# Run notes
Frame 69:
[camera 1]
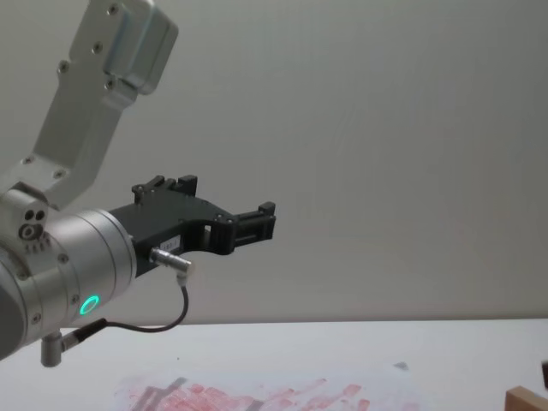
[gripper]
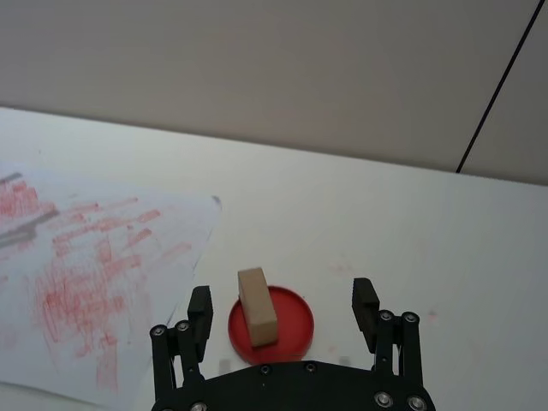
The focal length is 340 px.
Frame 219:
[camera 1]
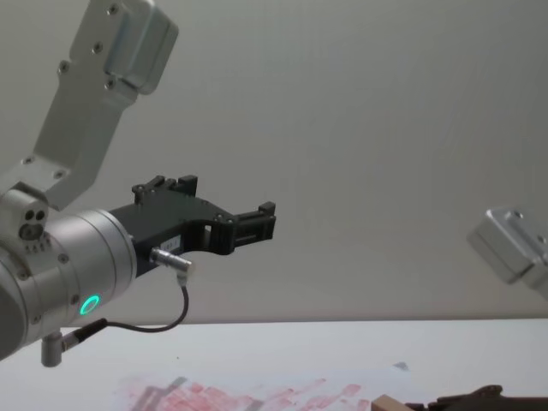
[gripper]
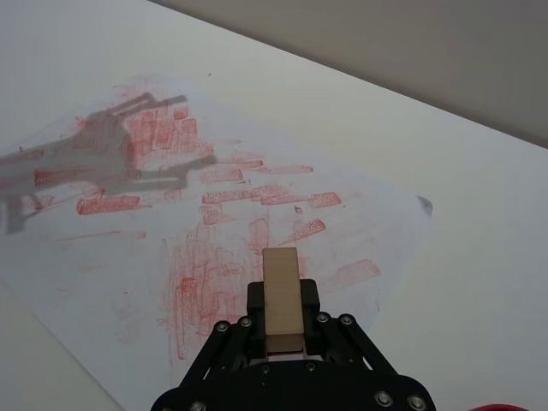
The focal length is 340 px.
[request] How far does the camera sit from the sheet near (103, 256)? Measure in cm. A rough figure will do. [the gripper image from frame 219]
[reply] 20 cm
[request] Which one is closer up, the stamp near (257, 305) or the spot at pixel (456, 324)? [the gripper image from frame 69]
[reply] The stamp near (257, 305)
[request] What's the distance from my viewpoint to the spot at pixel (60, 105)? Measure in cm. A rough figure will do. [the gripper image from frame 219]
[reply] 29 cm
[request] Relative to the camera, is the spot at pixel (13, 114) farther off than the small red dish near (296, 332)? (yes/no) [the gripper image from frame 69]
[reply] Yes
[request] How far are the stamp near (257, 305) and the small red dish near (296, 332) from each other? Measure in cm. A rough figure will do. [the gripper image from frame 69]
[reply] 4 cm
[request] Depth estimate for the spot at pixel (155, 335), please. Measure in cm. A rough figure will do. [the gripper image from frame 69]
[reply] 14 cm
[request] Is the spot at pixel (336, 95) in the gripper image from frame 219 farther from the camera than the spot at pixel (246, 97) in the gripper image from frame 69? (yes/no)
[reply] No
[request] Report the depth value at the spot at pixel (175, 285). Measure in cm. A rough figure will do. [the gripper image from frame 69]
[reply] 28 cm
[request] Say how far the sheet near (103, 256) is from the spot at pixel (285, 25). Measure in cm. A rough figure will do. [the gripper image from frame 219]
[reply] 29 cm
